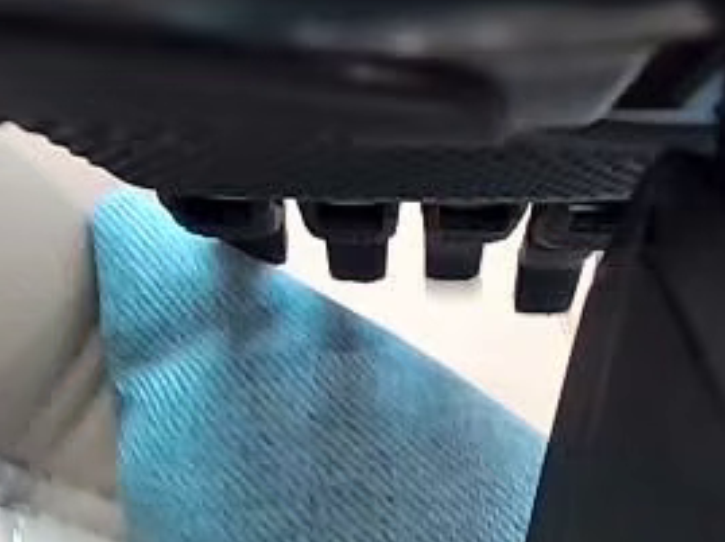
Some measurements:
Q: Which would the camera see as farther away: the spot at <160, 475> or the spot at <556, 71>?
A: spot at <160, 475>
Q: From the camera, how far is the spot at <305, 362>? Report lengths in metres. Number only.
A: 0.143
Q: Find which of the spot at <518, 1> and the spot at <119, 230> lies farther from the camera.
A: spot at <119, 230>
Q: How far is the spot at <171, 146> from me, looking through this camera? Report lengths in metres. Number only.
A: 0.075
